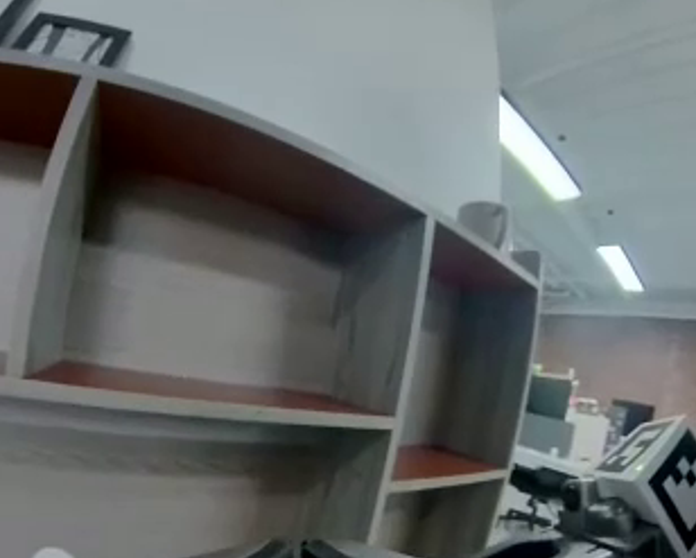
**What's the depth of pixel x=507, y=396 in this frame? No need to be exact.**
It's 476 mm away.

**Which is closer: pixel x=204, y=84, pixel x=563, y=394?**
pixel x=204, y=84

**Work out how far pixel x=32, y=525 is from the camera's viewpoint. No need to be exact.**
Close to 189 mm.

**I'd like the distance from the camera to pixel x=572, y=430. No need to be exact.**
Looks like 1997 mm.

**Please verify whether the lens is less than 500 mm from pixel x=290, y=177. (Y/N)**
Y.

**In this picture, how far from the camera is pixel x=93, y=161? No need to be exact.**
Looks like 253 mm.

